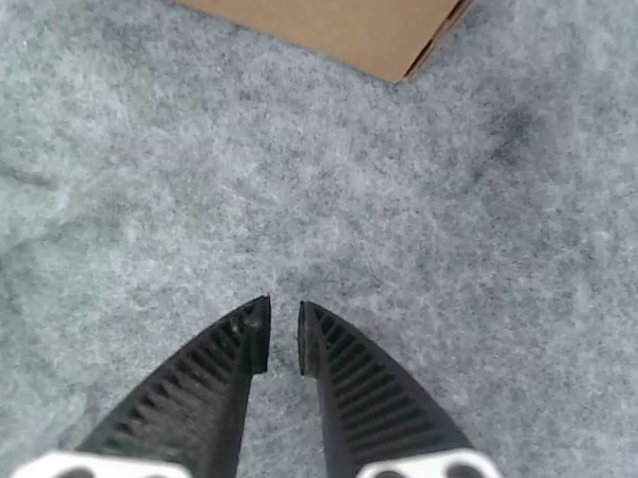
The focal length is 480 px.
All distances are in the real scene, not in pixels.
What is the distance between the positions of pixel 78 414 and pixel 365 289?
0.086 m

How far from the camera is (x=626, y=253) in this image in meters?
0.155

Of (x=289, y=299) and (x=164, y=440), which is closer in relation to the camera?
(x=164, y=440)

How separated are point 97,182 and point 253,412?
0.080 meters

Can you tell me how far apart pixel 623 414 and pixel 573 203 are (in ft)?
0.225

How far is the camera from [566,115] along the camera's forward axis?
0.156m

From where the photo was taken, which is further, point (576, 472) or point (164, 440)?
point (576, 472)

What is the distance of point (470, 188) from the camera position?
15.1 cm

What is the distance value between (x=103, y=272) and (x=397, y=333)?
87mm

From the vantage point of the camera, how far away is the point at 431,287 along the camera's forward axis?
148 mm

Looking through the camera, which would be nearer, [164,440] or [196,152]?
[164,440]

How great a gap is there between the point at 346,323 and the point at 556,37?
119 mm

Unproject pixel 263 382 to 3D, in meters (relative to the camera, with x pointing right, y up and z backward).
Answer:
(-0.016, -0.042, -0.140)

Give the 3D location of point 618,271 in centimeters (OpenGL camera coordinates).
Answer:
(9.6, -1.0, -15.4)

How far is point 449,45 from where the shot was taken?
0.154m

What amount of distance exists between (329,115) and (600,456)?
136mm

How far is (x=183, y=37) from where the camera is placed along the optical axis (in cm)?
14.5

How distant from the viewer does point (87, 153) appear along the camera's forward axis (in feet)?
0.452

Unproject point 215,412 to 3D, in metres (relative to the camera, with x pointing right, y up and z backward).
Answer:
(-0.019, -0.032, -0.089)

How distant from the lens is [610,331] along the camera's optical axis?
6.01 inches

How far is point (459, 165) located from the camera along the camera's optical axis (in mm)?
152
